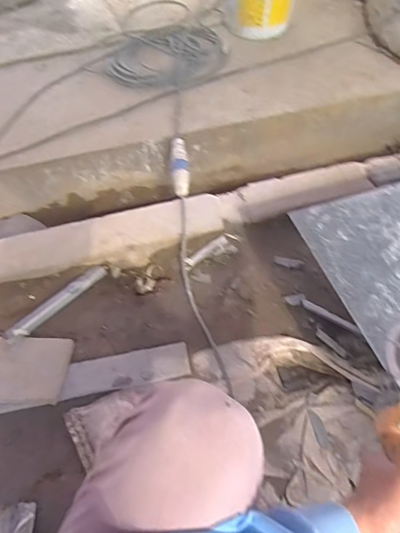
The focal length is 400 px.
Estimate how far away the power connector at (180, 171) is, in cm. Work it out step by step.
Edges: (176, 137), (182, 197)
Physical size ≈ 17.8 cm
Apparent size = sqrt((182 - 176)^2 + (197 - 137)^2) = 60 px
Distance from the camera = focal length * physical size / apparent size = 400 * 17.8 / 60 = 118.7 cm
